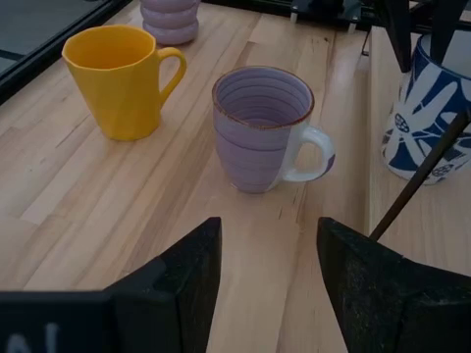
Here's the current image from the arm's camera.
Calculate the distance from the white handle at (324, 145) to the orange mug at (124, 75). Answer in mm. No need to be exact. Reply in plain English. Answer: The distance from the white handle at (324, 145) to the orange mug at (124, 75) is 194 mm.
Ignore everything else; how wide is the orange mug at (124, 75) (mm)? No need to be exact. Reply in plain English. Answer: Edge to edge, the orange mug at (124, 75) spans 110 mm.
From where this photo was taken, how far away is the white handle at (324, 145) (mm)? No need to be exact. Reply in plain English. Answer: The distance between the camera and the white handle at (324, 145) comes out to 261 mm.
